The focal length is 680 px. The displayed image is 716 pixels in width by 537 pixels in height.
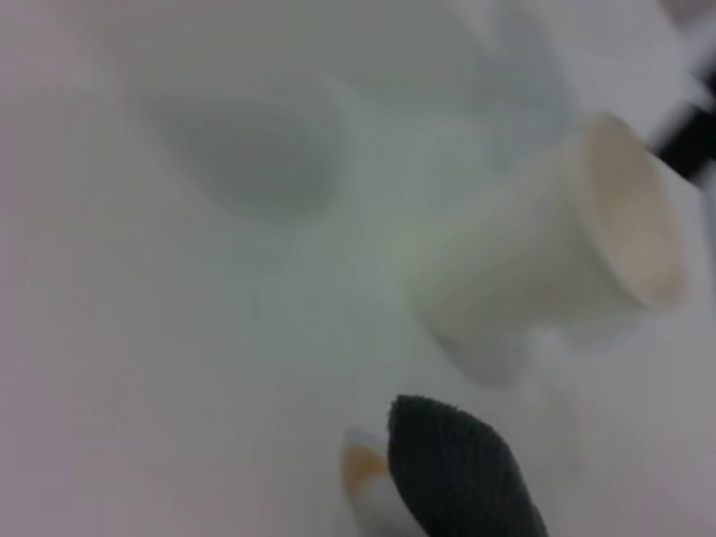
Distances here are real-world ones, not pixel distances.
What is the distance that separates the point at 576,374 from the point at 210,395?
0.675ft

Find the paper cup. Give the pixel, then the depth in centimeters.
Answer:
(548, 262), 21.1 centimeters

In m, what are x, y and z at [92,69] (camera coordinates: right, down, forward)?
(-0.074, -0.055, 0.186)

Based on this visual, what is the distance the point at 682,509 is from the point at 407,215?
0.235m

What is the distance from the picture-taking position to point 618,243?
245mm

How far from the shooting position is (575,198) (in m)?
0.199

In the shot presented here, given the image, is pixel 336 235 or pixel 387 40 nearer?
pixel 336 235

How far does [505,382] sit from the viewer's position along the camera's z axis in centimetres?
28.5

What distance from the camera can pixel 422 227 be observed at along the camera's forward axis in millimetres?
269

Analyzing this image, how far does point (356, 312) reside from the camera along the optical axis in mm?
234

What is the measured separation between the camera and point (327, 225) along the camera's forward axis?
0.773 ft

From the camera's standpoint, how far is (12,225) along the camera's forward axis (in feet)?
0.524

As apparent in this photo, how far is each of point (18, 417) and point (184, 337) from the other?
46 mm

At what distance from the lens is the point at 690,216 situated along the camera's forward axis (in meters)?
0.507

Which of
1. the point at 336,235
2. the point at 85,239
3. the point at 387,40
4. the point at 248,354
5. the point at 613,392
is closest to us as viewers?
the point at 85,239

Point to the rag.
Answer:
[464,477]

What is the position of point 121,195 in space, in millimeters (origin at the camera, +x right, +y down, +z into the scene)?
(-65, -20, 182)

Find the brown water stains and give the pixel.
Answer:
(360, 464)

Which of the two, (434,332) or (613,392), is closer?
(434,332)

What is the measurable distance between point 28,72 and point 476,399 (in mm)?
189
